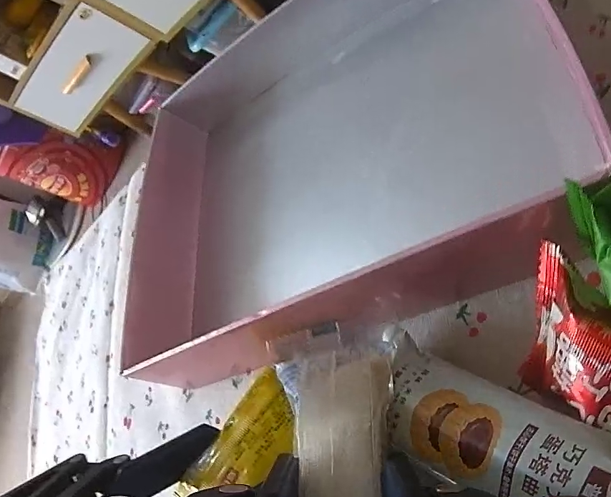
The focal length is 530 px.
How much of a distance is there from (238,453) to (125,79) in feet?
3.701

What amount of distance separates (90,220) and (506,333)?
5.005ft

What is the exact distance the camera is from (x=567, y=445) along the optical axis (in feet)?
0.401

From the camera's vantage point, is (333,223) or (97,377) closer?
(333,223)

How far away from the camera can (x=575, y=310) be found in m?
0.135

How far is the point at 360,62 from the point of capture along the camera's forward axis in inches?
11.62

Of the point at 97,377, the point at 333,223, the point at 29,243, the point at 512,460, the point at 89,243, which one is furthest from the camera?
the point at 29,243

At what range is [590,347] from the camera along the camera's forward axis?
0.128 m

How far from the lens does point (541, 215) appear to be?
0.144 meters

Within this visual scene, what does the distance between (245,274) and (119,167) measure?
1290 mm

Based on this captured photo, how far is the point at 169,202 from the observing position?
0.345 meters

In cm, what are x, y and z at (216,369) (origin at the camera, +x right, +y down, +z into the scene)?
(-4.5, 5.9, 25.9)

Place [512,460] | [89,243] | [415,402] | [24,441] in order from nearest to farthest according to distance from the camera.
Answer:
[512,460] < [415,402] < [89,243] < [24,441]

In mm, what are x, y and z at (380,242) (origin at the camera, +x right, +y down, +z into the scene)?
(33, -3, 236)

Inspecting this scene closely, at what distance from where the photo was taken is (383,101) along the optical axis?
0.884 ft

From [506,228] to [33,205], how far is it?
1.716 meters

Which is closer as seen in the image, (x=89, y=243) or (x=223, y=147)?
(x=223, y=147)

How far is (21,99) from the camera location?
44.28 inches

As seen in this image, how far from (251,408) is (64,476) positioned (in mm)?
90

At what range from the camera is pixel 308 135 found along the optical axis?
0.992 ft

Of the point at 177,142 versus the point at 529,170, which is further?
the point at 177,142

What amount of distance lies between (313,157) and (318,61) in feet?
0.229

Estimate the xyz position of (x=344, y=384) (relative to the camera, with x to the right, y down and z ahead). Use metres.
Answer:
(0.010, 0.036, 0.137)
